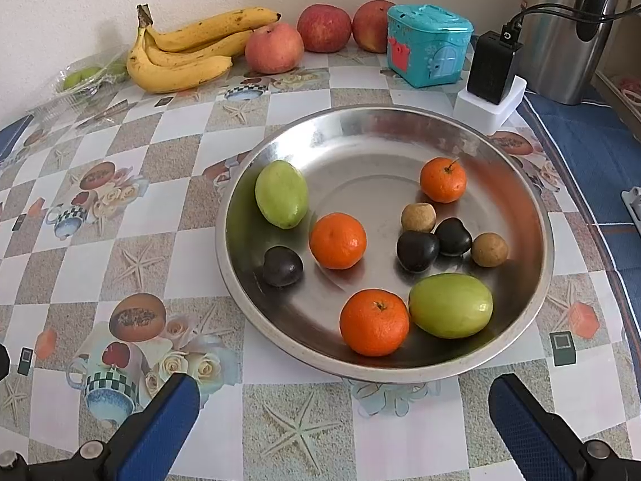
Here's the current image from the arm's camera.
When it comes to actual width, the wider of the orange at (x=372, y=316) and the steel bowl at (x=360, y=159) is the steel bowl.
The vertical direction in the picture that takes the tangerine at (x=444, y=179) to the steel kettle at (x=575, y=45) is up.
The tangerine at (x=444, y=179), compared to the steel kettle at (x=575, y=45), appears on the left side in the image.
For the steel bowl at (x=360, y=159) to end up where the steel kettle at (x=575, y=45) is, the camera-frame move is 27.9 cm to the right, 19.1 cm up and 0.0 cm back.
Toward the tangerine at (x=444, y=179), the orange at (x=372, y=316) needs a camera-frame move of 6.0 cm to the right, 9.4 cm up and 5.6 cm forward.
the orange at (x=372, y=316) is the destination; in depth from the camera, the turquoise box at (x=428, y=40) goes closer
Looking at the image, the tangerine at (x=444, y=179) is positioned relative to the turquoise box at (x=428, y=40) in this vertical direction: down.
